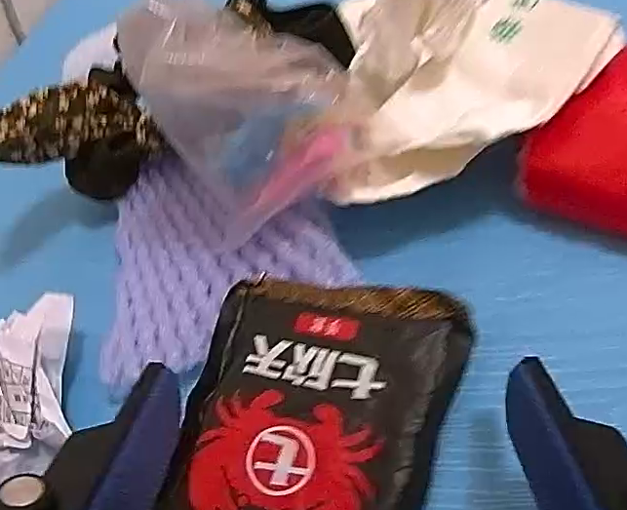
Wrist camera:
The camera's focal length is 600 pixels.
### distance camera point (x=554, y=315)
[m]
About 0.146 metres.

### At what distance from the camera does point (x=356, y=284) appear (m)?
About 0.166 metres.

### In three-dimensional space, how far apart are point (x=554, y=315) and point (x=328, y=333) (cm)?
About 5.9 centimetres.

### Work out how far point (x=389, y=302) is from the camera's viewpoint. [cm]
About 14.8 centimetres.

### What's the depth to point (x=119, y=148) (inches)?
About 8.7 inches.

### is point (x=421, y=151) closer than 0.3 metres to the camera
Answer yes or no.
Yes.

